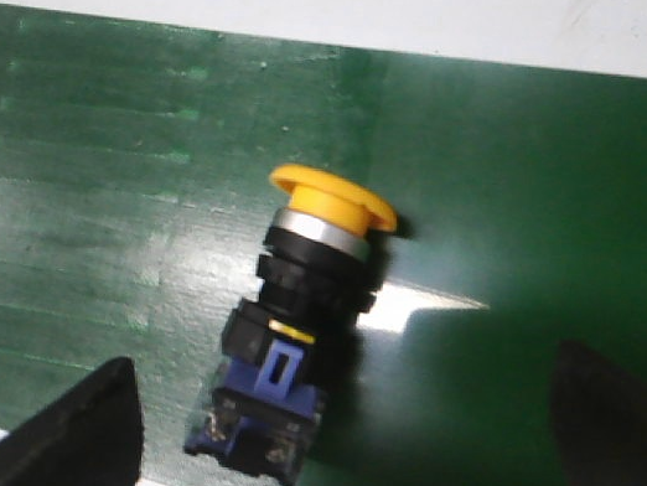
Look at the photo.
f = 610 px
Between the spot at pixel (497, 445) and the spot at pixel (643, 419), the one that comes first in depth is the spot at pixel (643, 419).
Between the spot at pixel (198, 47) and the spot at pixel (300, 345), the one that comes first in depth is the spot at pixel (300, 345).
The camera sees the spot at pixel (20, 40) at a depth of 23.3 cm.
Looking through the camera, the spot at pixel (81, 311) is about 21.0 cm away.
